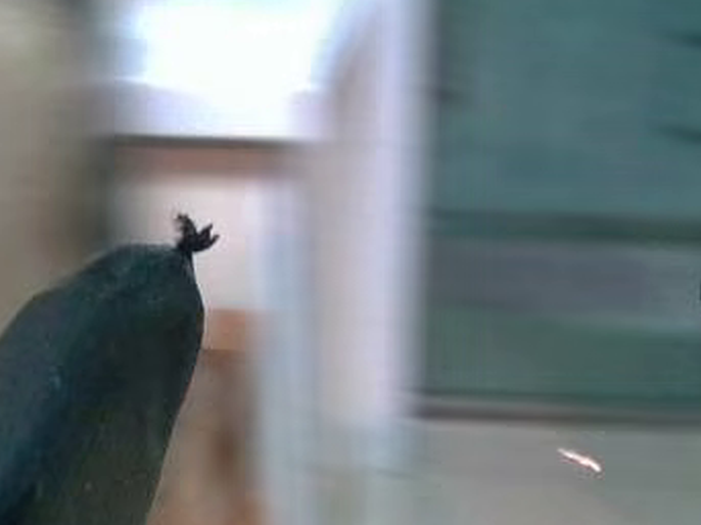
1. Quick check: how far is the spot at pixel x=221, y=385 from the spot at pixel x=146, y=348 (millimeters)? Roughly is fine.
498 millimeters
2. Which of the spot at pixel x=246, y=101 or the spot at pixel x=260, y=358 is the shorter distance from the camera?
the spot at pixel x=246, y=101
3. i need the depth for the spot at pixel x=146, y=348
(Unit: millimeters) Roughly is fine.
82 millimeters
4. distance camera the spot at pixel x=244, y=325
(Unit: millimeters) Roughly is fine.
579 millimeters
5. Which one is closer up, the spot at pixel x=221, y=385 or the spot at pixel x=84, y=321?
the spot at pixel x=84, y=321
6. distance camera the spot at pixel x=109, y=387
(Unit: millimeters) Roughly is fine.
73 millimeters
